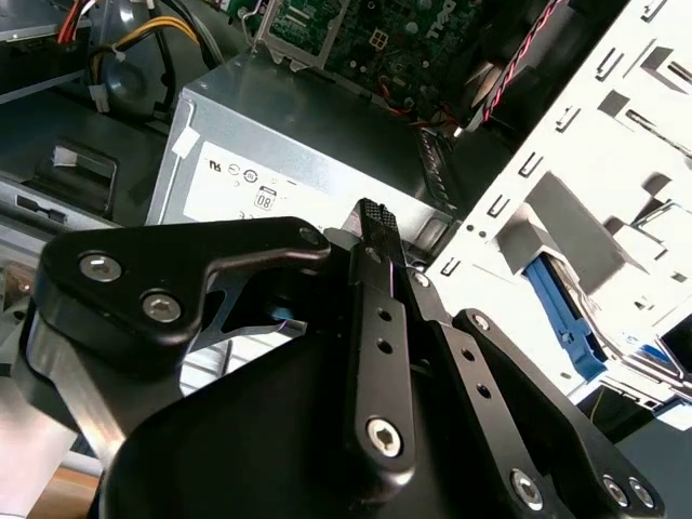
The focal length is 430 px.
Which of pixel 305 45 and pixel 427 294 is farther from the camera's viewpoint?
pixel 305 45

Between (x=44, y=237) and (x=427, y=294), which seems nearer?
(x=427, y=294)

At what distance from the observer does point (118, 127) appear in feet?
1.07

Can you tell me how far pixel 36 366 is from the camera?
0.252ft

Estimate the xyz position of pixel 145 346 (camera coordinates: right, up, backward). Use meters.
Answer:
(-0.031, -0.014, -0.067)

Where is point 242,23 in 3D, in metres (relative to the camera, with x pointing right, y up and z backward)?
(-0.066, 0.151, -0.274)

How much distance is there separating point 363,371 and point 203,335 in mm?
39

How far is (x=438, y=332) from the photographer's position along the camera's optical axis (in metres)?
0.10

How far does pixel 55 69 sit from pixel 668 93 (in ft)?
1.43

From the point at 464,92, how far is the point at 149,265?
20.9 cm

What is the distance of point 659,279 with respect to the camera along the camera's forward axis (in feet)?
1.37

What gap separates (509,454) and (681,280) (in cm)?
46.2

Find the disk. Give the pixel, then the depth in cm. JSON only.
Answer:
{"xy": [562, 314], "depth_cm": 30.7}

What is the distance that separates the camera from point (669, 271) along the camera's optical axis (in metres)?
0.41

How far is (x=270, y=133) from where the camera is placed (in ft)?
0.63

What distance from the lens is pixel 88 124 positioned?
1.019 ft

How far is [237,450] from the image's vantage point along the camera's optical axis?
60mm

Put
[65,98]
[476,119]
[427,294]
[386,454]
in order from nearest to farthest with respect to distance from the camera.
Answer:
[386,454], [427,294], [476,119], [65,98]
